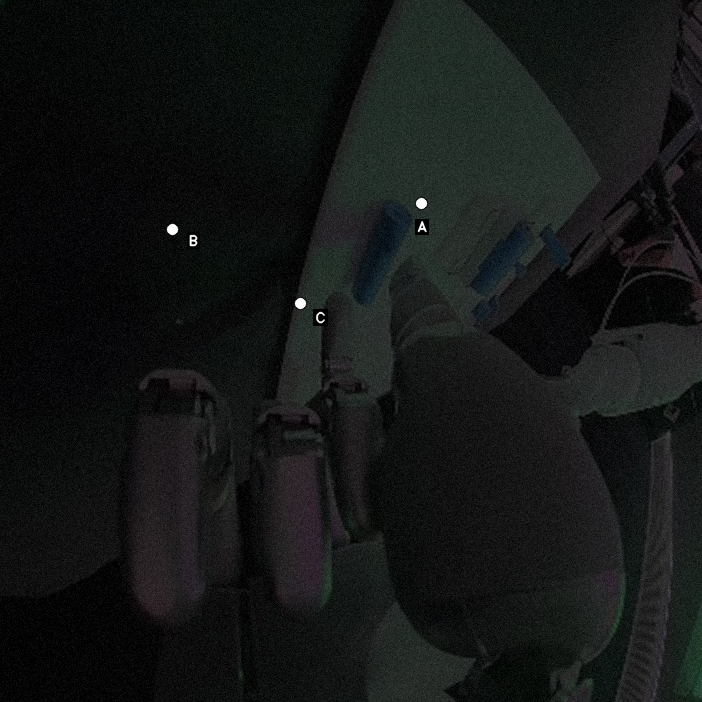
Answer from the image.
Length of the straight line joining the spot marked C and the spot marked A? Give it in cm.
7.6 centimetres
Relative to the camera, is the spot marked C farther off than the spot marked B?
yes
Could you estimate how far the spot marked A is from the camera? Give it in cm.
14.1 centimetres
